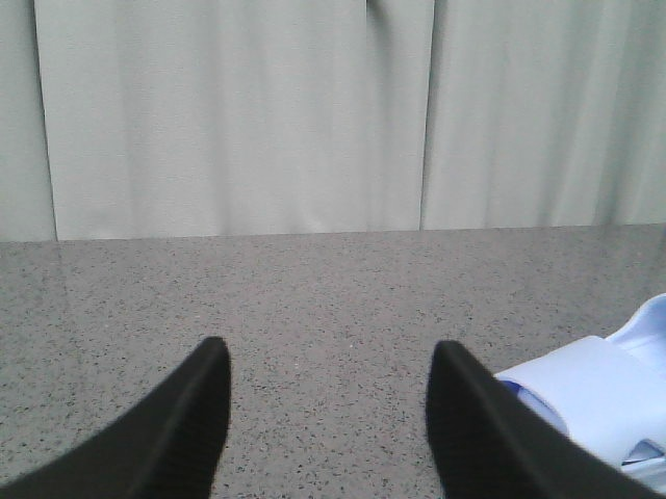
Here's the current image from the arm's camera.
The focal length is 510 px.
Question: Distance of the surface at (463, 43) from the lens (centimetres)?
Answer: About 59.4 cm from the camera.

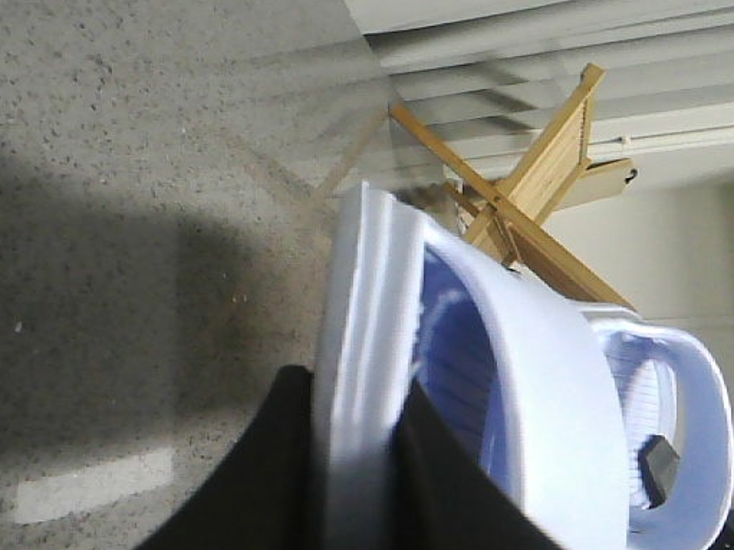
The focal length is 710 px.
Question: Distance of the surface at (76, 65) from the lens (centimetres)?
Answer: About 29.7 cm from the camera.

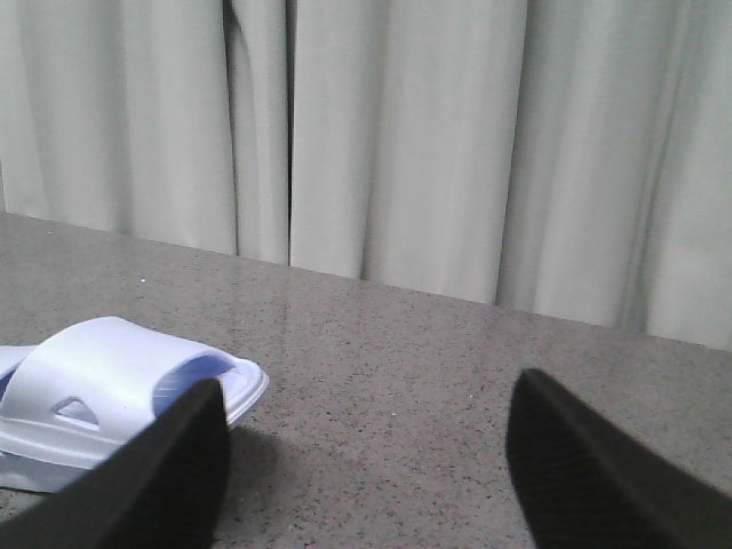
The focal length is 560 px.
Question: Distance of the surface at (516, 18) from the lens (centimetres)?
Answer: About 57.5 cm from the camera.

